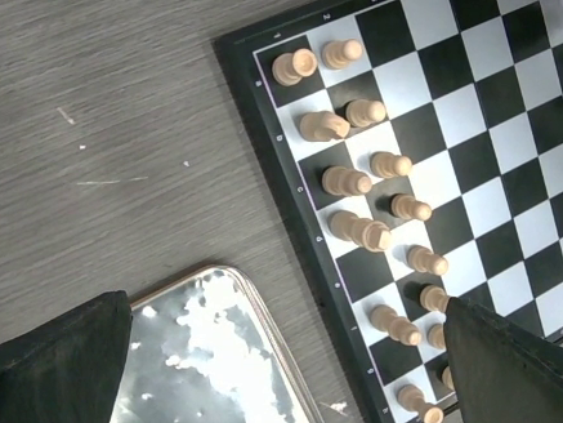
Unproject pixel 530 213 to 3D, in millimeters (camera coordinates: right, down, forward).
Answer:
(170, 2, 375)

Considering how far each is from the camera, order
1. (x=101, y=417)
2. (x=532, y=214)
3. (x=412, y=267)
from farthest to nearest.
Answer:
(x=532, y=214) > (x=412, y=267) > (x=101, y=417)

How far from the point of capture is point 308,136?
0.316 meters

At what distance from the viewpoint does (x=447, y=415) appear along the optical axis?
39.5 cm

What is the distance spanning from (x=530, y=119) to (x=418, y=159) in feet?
0.288

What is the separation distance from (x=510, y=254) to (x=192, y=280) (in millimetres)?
214

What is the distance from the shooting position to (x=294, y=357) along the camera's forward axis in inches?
13.89

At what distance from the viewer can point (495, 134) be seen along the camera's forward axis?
359 mm

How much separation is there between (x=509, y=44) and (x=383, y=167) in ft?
0.397

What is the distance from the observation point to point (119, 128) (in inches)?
12.05

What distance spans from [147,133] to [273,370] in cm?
16.2

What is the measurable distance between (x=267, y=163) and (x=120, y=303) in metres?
0.194

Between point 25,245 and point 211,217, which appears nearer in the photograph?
point 25,245

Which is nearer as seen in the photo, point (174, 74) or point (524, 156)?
point (174, 74)

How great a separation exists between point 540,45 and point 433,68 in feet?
0.269

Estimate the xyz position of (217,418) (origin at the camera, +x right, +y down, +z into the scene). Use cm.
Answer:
(-4.0, 12.8, 33.8)

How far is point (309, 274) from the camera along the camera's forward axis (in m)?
0.349

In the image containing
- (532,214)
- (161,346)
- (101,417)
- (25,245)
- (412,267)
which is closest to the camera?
(101,417)

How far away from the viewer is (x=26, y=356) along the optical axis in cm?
9.6

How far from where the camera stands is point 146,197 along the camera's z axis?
0.314 m

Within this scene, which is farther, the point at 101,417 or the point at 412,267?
the point at 412,267

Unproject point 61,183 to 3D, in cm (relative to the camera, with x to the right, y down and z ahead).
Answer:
(-11.7, -1.4, 30.1)

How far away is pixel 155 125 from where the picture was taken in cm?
31.2
